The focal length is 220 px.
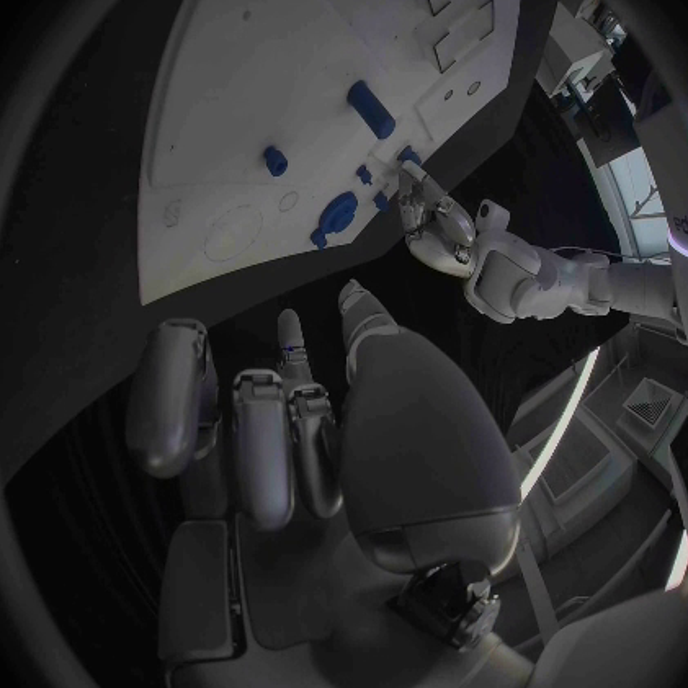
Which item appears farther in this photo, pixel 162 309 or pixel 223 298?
pixel 223 298

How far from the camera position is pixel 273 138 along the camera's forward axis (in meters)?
0.12

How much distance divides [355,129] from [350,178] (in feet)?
0.30

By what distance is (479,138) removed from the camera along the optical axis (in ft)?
1.18

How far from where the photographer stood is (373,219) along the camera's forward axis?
1.435 feet

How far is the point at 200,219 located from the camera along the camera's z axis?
0.14 m

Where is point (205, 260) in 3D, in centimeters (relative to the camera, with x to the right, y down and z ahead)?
(-13.6, -6.7, 18.5)

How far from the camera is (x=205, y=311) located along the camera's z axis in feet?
0.87

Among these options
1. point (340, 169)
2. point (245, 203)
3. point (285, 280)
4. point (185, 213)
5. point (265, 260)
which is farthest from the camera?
point (285, 280)

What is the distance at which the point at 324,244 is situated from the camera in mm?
312

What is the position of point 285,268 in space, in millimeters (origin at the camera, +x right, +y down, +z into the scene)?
(-98, -101, 353)

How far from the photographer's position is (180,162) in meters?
0.09

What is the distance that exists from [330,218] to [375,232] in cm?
28.4

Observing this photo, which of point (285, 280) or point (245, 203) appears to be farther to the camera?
point (285, 280)

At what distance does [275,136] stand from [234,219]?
80 millimetres

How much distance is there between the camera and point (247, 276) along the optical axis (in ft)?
0.94

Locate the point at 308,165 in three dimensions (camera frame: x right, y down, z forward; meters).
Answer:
(-0.031, -0.123, 0.165)

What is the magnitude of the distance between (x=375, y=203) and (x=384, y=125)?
0.26m

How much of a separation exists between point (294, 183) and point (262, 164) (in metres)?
0.05

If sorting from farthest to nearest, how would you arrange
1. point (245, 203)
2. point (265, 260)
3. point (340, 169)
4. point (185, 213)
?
1. point (265, 260)
2. point (340, 169)
3. point (245, 203)
4. point (185, 213)

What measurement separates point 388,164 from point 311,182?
0.13 metres

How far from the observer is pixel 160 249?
0.13m
